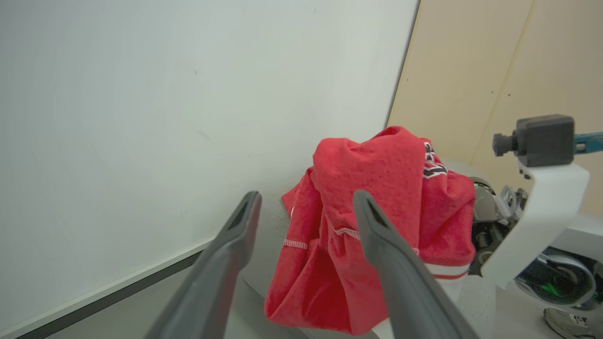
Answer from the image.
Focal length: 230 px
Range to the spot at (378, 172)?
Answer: About 16.7cm.
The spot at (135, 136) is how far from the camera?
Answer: I'd estimate 51.2cm.
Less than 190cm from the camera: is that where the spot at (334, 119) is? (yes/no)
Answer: Yes.
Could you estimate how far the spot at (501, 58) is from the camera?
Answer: 98.5cm, roughly.
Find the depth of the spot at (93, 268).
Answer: Somewhere near 52.7cm.
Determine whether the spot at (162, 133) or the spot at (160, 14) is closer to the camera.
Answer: The spot at (160, 14).
